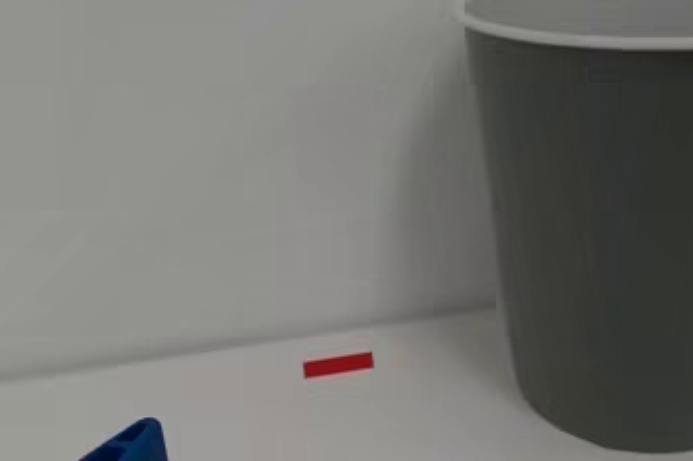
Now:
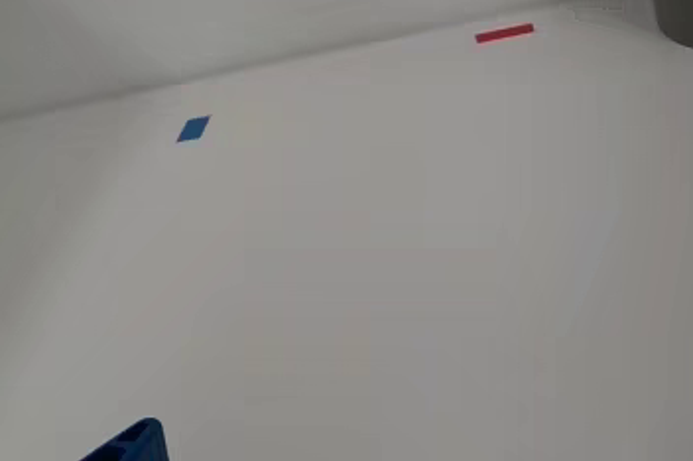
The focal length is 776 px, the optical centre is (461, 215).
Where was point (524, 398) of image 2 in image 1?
out of view
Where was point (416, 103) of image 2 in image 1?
out of view
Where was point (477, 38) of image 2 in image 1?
[306, 368]
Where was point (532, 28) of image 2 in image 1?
[372, 363]
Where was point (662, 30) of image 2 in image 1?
[522, 389]
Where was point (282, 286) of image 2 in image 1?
out of view
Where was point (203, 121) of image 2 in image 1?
out of view
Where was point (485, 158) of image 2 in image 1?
out of view
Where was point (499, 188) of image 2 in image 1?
out of view
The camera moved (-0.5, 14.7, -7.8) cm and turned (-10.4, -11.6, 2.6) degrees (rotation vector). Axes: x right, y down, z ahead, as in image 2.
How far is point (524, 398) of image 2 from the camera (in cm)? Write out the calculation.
Match in image 1: out of view, so can't triangulate
Depth by eye: about 29.0 cm
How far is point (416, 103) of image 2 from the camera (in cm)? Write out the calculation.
Match in image 1: out of view, so can't triangulate
Depth by eye: about 53.1 cm
